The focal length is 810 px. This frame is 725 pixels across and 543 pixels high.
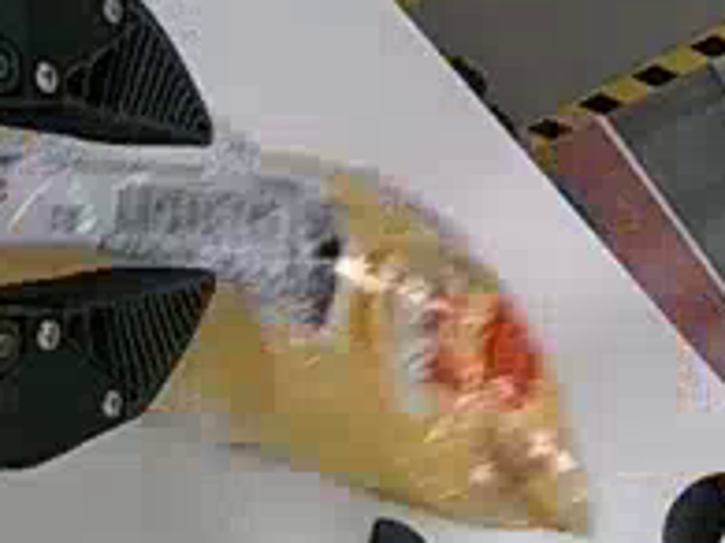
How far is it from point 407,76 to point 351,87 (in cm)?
8.1

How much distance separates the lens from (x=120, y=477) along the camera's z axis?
36.4 centimetres

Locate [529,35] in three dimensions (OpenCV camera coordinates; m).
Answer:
(0.488, -0.689, 2.270)

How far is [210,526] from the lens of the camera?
38.8cm

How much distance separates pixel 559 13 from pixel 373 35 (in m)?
1.812

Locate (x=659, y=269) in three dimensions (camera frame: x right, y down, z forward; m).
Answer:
(1.299, -0.004, 3.410)

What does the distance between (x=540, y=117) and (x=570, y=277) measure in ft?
6.049

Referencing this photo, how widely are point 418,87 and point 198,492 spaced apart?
1.114 feet

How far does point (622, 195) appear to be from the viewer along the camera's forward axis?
125.38 inches

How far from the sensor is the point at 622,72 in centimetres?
227.2

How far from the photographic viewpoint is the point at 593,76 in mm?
2302

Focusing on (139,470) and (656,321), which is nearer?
(139,470)

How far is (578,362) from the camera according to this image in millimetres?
647

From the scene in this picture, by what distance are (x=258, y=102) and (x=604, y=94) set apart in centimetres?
209.7

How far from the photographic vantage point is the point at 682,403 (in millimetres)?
802

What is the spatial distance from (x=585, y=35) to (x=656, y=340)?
5.400 ft

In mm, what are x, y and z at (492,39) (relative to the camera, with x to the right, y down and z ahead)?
(383, -684, 2306)

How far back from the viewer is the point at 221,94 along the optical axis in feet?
1.380

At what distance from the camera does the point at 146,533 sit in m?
0.365
